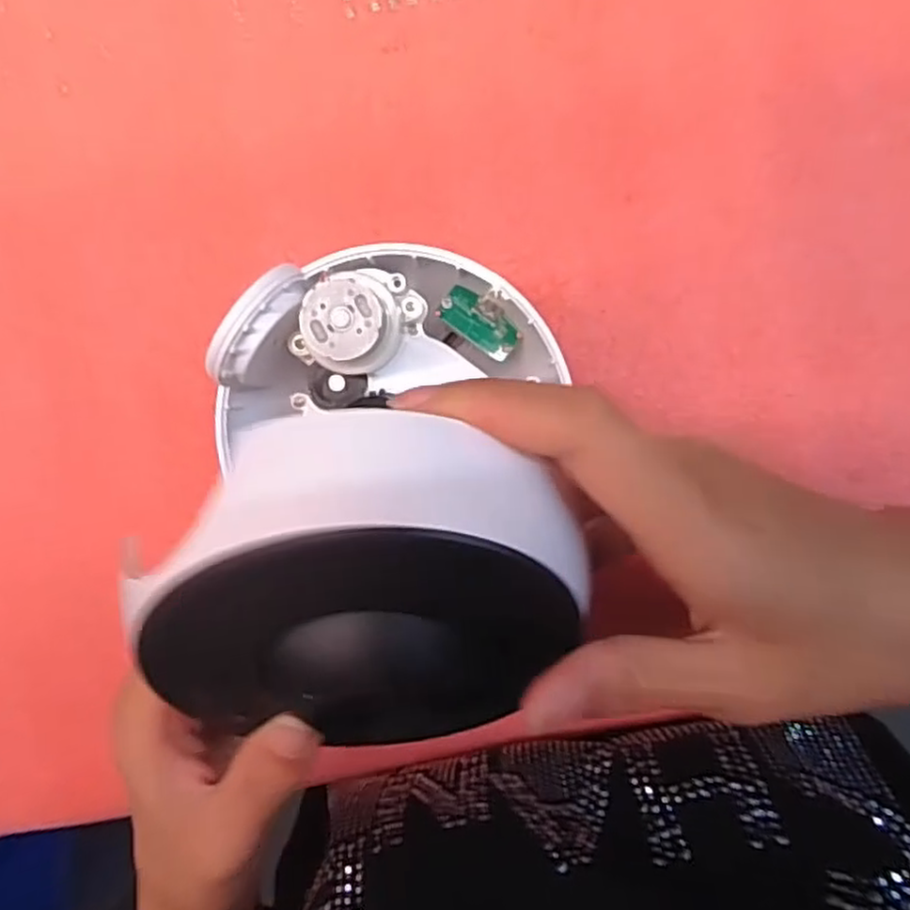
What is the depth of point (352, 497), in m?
0.149
